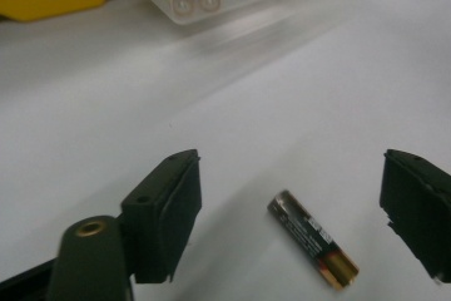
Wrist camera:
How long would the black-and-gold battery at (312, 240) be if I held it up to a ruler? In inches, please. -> 1.9 in
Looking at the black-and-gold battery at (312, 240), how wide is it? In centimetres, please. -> 1.3 cm
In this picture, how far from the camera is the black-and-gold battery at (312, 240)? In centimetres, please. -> 12.2 cm
